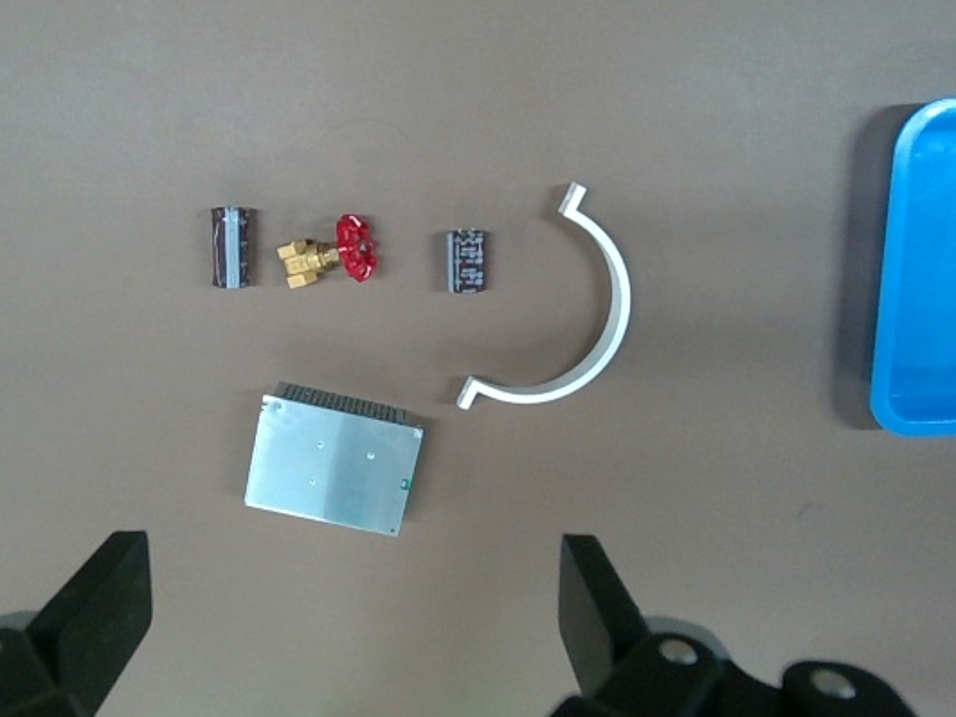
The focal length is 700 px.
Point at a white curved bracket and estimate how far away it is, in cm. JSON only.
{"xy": [595, 363], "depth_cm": 55.5}
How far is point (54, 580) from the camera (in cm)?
63.0
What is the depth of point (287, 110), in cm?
54.1
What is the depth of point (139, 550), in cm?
14.5
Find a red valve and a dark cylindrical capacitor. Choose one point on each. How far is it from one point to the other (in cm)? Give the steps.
Red valve: at (353, 238), depth ≈ 53.6 cm
Dark cylindrical capacitor: at (231, 220), depth ≈ 53.1 cm
Offset in the image plane ≈ 9.4 cm
Depth offset = 53.6 - 53.1 = 0.5 cm
Straight-line distance = sqrt(offset in the image plane^2 + depth offset^2) = sqrt(9.4^2 + 0.5^2) = 9.4 cm
